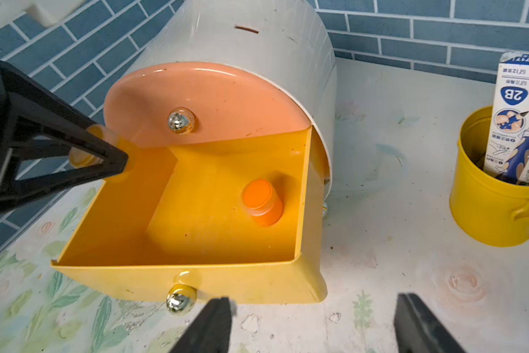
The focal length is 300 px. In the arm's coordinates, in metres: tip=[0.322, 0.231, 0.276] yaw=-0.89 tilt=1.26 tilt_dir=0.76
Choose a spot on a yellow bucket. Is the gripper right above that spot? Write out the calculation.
Yellow bucket: at (498, 210)
Going straight down, the gripper lands: below the picture
Gap right in the picture ≈ 0.142 m
Gap up in the picture ≈ 0.127 m
Picture right, in the arm's axes = (cos(yaw), sin(yaw)) = (cos(-0.89), sin(-0.89)) = (0.629, -0.777)
Picture up, in the arm's axes = (-sin(yaw), cos(yaw)) = (0.777, 0.629)
Move = gap right × picture right + gap up × picture up = 0.142 × (0.629, -0.777) + 0.127 × (0.777, 0.629) = (0.188, -0.030) m
Target = tip + move = (0.322, 0.231) + (0.188, -0.030) = (0.510, 0.201) m
Distance to move = √(0.188² + (-0.030)²) = 0.190 m
Lined up (within 0.02 m)? 0.190 ≥ 0.02, so no
